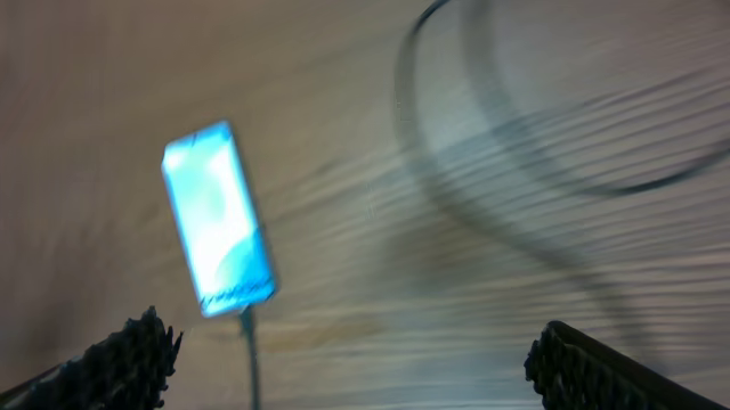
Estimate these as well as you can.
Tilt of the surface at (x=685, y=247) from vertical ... 90 deg
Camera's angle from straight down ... 13 deg
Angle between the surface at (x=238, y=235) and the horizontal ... 2 deg
